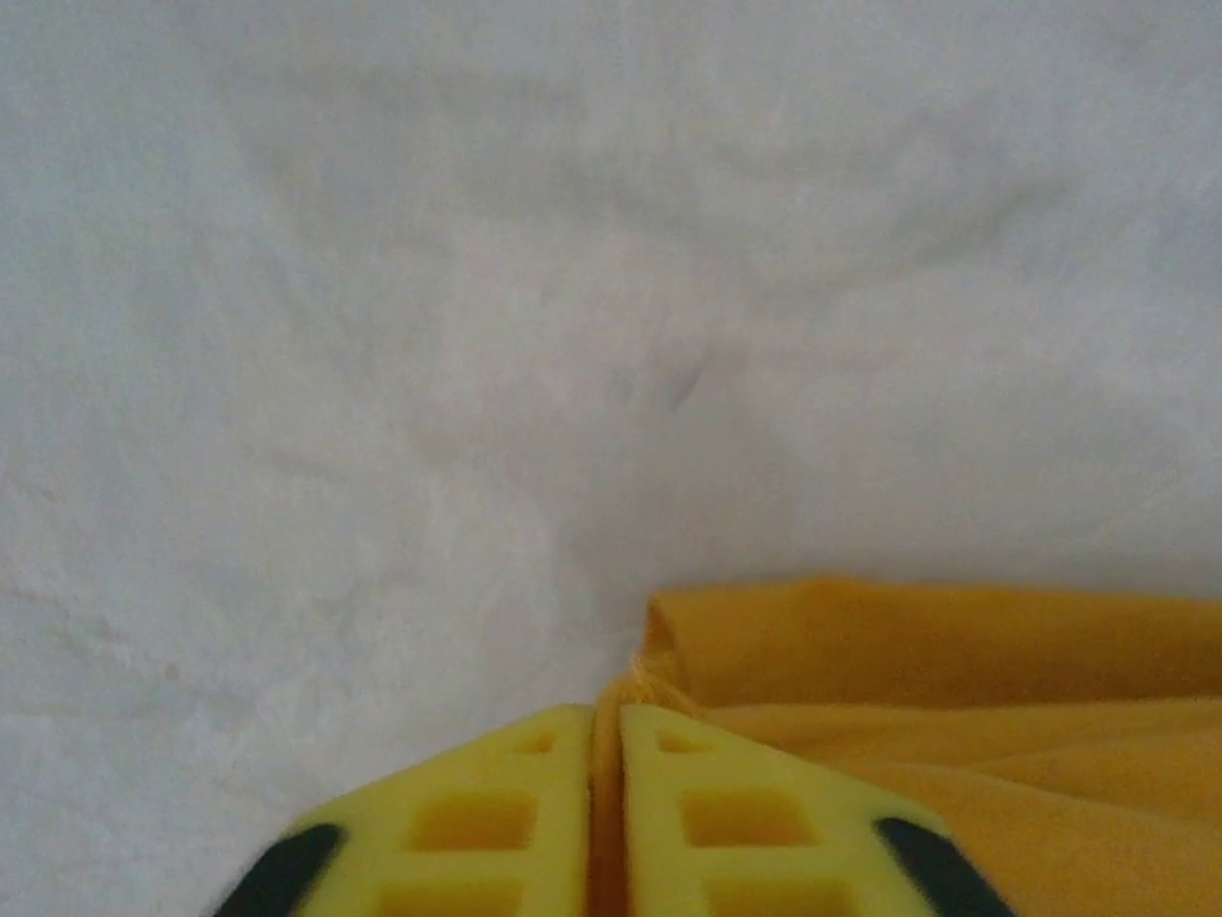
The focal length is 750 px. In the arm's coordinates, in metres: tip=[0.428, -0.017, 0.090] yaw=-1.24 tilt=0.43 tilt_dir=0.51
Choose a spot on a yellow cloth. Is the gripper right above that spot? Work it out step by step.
Yellow cloth: pixel (955, 688)
Where the gripper would land: (629, 614)
Gap right in the image: about 0.065 m
Gap up in the image: about -0.013 m
Image right, in the arm's axes = (cos(yaw), sin(yaw)) = (cos(-1.24), sin(-1.24)) = (0.325, -0.946)
Image up, in the arm's axes = (-sin(yaw), cos(yaw)) = (0.946, 0.325)
Move = gap right * image right + gap up * image up = 0.065 * (0.325, -0.946) + (-0.013) * (0.946, 0.325) = (0.009, -0.066) m
Goal = tip + move = (0.428, -0.017) + (0.009, -0.066) = (0.437, -0.083) m
Length of the move = sqrt(0.009^2 + (-0.066)^2) = 0.067 m
Lined up (within 0.02 m)? 0.067 >= 0.02, so no
